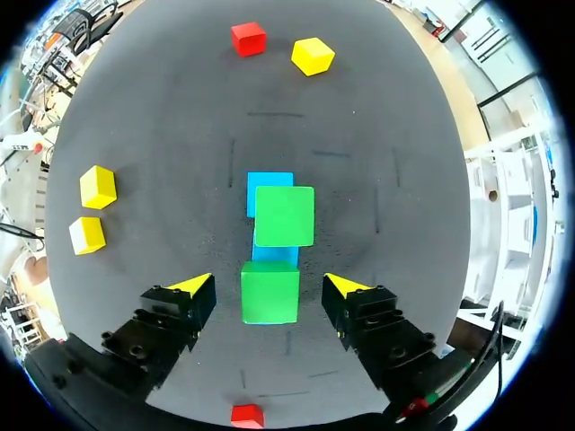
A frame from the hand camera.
point-to-point distance the green cube at pixel [284, 208]–the yellow cube at pixel [312, 56] ... 15.4 centimeters.
the green cube at pixel [284, 208] measured width ... 2.9 centimeters.
camera proximity the green cube at pixel [284, 208] vs the yellow cube at pixel [312, 56] ... The green cube.
